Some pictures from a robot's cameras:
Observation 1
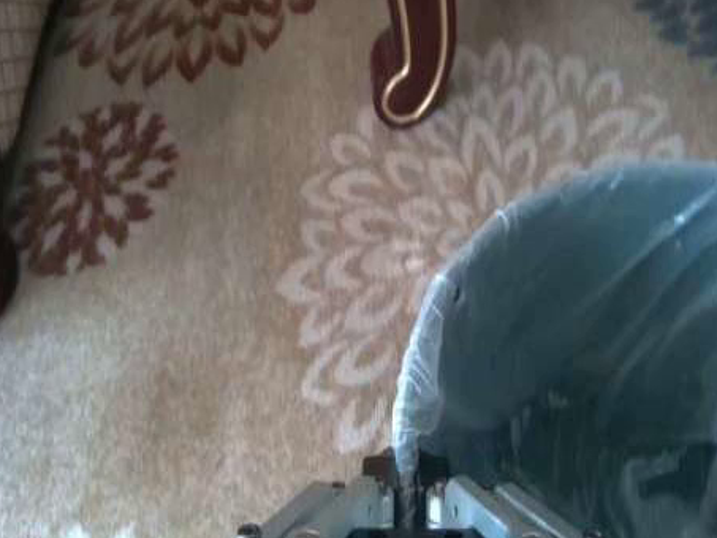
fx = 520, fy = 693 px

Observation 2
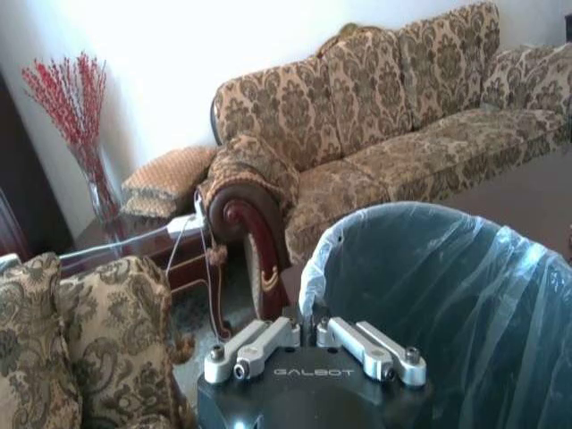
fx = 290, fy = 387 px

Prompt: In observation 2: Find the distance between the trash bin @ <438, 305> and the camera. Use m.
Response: ~0.320 m.

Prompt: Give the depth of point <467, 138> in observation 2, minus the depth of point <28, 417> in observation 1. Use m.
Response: 1.114 m.

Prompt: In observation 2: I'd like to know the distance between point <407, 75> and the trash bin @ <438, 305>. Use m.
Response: ~1.938 m.

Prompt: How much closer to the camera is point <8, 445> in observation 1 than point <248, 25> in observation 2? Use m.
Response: 1.464 m.

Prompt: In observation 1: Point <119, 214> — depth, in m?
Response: ~0.624 m.

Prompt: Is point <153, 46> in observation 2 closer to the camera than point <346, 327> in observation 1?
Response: No.

